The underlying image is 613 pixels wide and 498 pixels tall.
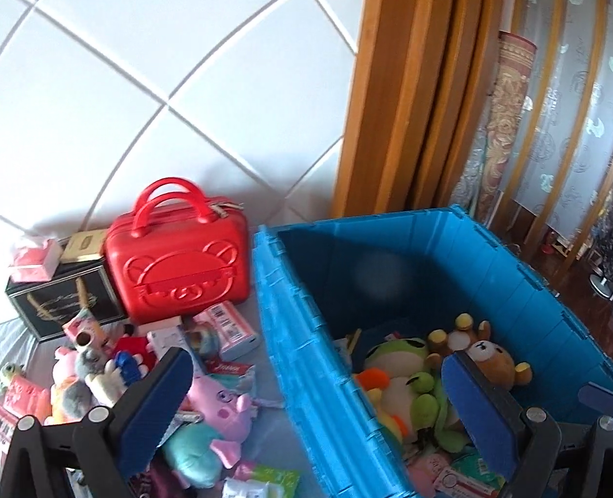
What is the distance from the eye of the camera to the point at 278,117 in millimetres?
694

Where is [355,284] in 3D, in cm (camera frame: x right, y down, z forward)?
(9.3, 6.7, 56.1)

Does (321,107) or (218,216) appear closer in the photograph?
(218,216)

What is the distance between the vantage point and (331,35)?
615mm

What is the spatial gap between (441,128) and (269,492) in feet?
3.146

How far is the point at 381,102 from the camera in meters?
0.675

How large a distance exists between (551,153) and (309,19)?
118.0 cm

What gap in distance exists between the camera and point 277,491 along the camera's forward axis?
0.340 m

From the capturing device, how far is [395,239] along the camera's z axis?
0.543 meters

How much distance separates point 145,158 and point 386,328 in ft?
2.229

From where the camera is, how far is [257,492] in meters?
0.325

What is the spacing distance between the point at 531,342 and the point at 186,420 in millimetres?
596

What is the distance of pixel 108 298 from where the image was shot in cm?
56.3

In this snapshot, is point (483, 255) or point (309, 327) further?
point (483, 255)

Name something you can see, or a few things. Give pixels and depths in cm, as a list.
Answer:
- brown bear (493, 356): 40.3 cm
- blue plastic crate (310, 353): 28.5 cm
- black box (62, 298): 49.1 cm
- red carry case (176, 261): 54.0 cm
- pink plush (217, 405): 42.2 cm
- teal plush (191, 453): 33.9 cm

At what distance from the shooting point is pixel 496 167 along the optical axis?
101.9cm

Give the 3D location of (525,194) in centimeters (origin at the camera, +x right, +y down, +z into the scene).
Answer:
(106.2, -28.2, 115.8)
